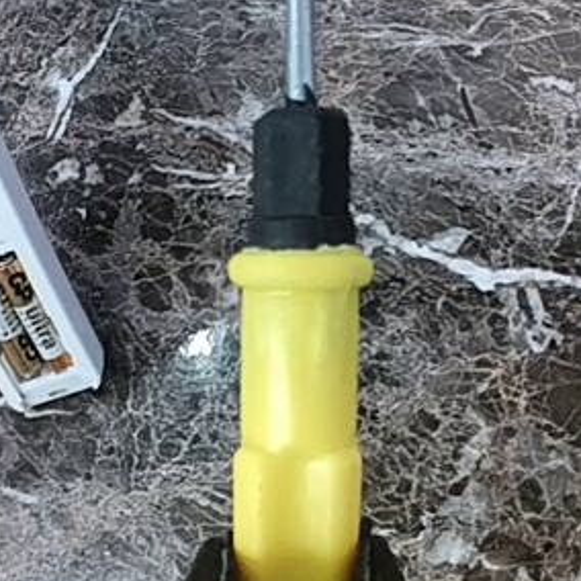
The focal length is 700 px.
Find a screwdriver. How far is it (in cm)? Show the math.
Pixel: (299, 273)
Edges: (240, 253), (361, 253)
Size in the image = 361 − 240 = 121 px
Actual size ≈ 1.5 cm
Distance from the camera = focal length × actual size / size in the image = 700 × 1.5 / 121 = 8.7 cm
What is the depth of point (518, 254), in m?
0.213
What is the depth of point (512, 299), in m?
0.209
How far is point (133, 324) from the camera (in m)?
0.242
